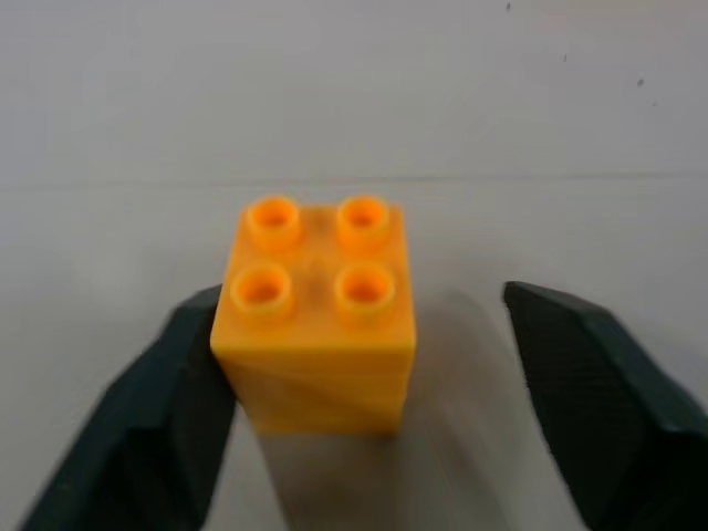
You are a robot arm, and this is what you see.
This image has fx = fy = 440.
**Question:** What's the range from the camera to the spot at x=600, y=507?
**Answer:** Around 0.065 m.

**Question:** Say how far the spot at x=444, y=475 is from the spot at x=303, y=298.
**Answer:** Around 0.046 m.

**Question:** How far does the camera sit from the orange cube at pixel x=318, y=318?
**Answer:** Around 0.069 m.

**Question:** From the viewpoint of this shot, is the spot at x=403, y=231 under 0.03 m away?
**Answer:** No.

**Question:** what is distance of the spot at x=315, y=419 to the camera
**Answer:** Around 0.084 m.

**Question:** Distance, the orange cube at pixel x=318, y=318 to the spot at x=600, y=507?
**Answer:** Around 0.052 m.

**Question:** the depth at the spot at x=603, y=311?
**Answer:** Around 0.073 m.

